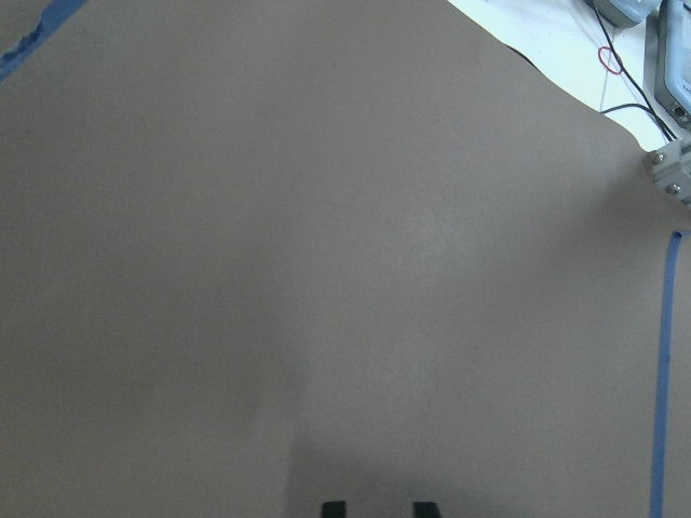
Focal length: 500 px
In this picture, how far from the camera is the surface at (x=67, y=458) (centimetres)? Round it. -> About 17 centimetres
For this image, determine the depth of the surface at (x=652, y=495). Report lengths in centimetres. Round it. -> About 28 centimetres
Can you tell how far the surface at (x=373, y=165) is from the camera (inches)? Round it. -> About 11 inches
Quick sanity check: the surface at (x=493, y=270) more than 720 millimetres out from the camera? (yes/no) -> No
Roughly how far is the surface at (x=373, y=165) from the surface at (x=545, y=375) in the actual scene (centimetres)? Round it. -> About 15 centimetres
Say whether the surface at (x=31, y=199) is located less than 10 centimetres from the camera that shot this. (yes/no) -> No
